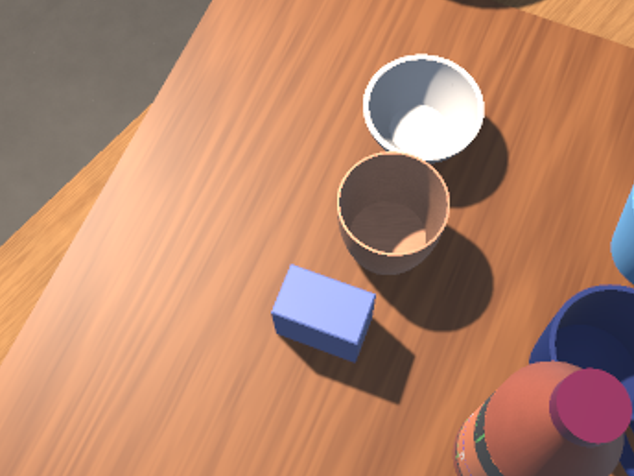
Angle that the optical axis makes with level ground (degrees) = 70
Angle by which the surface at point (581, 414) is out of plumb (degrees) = 90
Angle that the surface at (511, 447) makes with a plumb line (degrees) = 24
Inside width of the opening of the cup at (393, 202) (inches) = 3
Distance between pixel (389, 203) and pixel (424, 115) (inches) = 3
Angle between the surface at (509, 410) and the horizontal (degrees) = 65
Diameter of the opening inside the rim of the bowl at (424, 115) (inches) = 3
